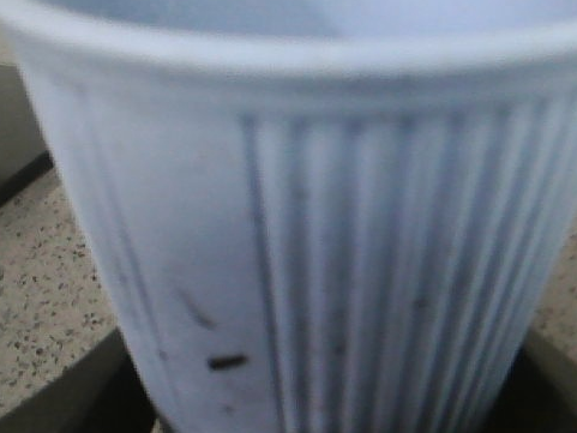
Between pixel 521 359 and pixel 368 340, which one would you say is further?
pixel 521 359

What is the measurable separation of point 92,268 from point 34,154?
0.08 metres

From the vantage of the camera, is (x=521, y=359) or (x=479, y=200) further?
(x=521, y=359)

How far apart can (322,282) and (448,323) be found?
1.6 cm

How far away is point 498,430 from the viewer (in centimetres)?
8.3

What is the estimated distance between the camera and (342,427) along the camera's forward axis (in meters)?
0.07

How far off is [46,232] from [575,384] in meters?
0.21

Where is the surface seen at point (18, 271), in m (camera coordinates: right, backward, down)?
(-0.097, -0.221, 0.020)

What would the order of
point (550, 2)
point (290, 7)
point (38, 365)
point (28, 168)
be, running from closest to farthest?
1. point (550, 2)
2. point (290, 7)
3. point (38, 365)
4. point (28, 168)

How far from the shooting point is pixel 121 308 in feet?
0.23

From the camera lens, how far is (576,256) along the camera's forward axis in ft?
0.58

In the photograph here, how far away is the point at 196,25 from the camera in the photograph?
3.84 inches

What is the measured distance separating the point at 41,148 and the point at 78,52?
0.24m

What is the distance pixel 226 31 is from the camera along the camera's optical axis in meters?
0.10

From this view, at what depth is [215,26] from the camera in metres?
0.10

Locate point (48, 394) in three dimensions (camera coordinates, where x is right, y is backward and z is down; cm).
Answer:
(-3.3, -8.6, 2.5)

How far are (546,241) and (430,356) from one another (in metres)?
0.02

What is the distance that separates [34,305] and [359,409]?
0.17m

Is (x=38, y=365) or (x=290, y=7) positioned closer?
(x=290, y=7)

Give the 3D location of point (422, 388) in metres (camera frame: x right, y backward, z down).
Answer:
(0.016, -0.069, 0.020)

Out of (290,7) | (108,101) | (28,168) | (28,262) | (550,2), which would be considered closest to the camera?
(108,101)

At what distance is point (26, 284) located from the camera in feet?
0.71

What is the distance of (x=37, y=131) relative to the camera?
0.29 metres
